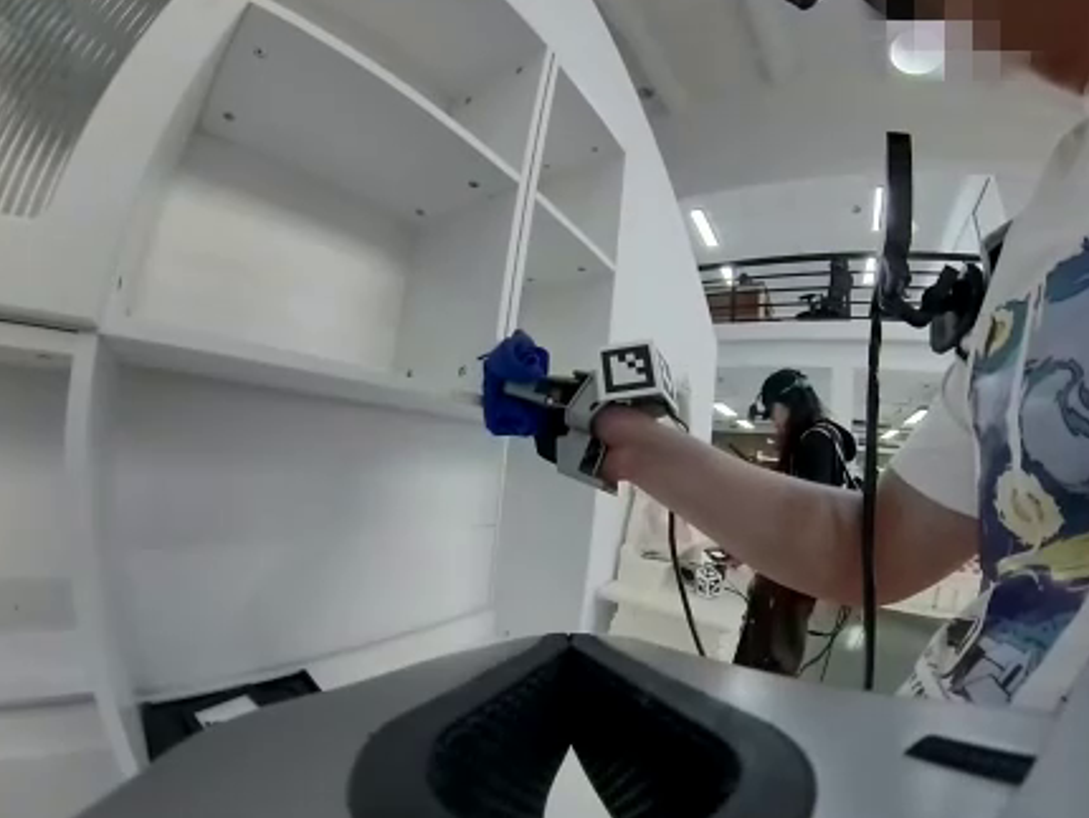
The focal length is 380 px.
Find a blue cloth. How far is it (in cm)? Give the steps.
Pixel: (517, 360)
Edge pixels: (516, 330), (516, 436)
Size in the image = 436 - 330 = 106 px
Physical size ≈ 12.5 cm
Depth = focal length × physical size / size in the image = 380 × 12.5 / 106 = 44.8 cm
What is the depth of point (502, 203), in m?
0.477
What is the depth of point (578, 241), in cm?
60.7
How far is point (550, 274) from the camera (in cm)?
74.7
